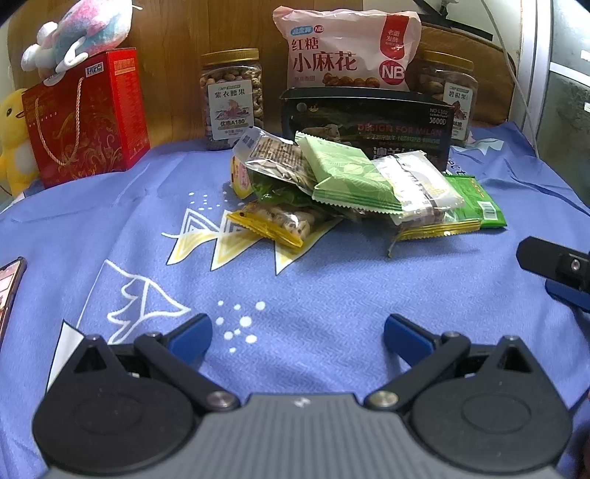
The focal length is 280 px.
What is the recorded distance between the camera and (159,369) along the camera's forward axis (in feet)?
0.23

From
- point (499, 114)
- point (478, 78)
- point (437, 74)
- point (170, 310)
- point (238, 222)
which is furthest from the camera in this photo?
point (499, 114)

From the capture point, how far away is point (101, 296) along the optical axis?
15.5 centimetres

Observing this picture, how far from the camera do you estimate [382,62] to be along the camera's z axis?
33.3 centimetres

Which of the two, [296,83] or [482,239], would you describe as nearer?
[482,239]

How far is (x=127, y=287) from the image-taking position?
16.3 centimetres

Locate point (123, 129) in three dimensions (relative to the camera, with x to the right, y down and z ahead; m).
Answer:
(-0.270, -0.187, 0.320)

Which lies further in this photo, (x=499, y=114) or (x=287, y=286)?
(x=499, y=114)

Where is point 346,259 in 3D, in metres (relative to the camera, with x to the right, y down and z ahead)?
(0.031, 0.005, 0.189)

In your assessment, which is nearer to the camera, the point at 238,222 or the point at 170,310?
the point at 170,310

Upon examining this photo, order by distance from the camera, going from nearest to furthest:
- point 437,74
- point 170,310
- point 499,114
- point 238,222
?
1. point 170,310
2. point 238,222
3. point 437,74
4. point 499,114

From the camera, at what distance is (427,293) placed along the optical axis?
0.16 metres

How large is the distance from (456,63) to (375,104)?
23.4 centimetres

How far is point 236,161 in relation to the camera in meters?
0.25

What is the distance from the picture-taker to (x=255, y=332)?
14.5cm

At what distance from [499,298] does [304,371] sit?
145 mm

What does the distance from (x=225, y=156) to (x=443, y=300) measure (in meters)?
0.31

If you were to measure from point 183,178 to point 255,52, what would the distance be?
0.23 metres

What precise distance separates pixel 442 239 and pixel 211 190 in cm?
21.9

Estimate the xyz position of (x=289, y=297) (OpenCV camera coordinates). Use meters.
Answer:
(-0.008, 0.026, 0.163)

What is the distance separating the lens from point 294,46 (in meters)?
0.33

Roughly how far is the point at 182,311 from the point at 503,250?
253mm

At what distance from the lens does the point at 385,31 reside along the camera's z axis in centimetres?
31.6
